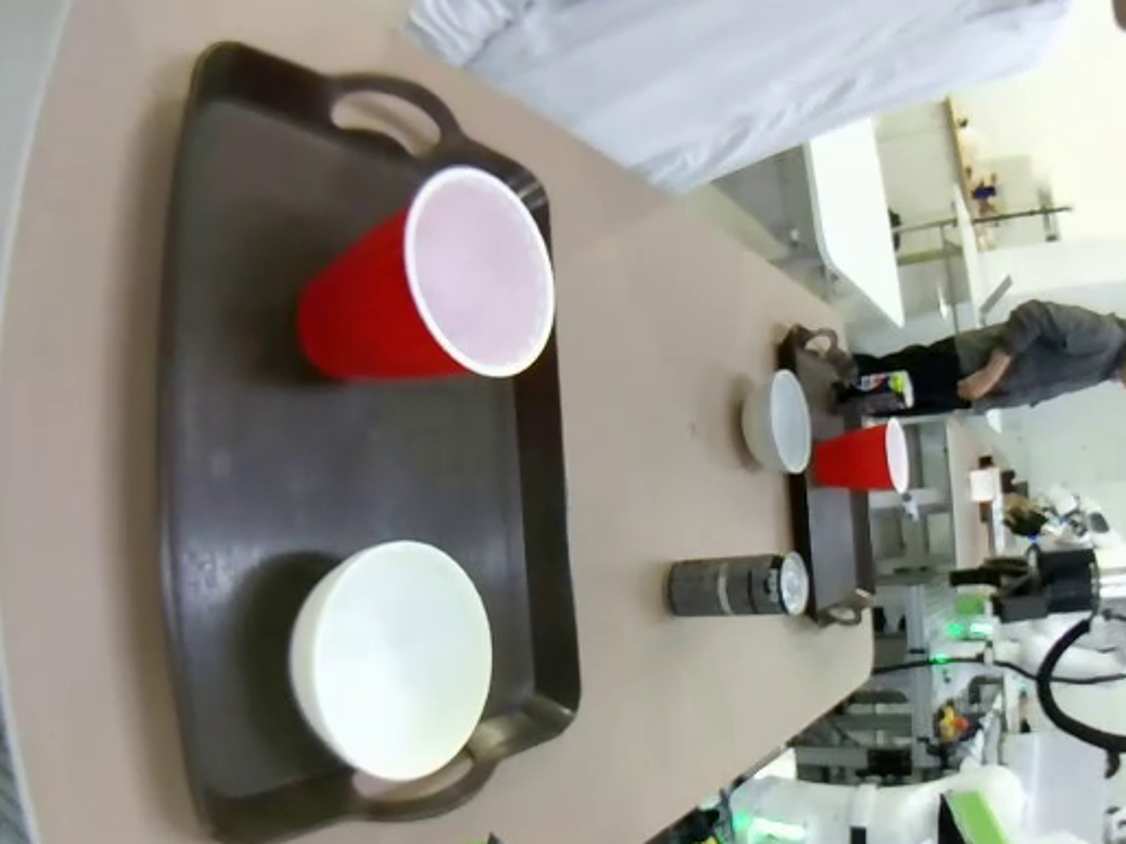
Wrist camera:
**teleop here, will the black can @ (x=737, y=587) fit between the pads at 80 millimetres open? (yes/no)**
yes

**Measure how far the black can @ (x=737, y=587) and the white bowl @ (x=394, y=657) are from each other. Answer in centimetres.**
34.5 centimetres or so.

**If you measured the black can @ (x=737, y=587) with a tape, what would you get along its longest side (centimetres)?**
Around 12.3 centimetres long.

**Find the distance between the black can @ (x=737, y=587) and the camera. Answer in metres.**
Maybe 0.661 metres.

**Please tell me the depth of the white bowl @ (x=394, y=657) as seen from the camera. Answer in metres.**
Maybe 0.374 metres.

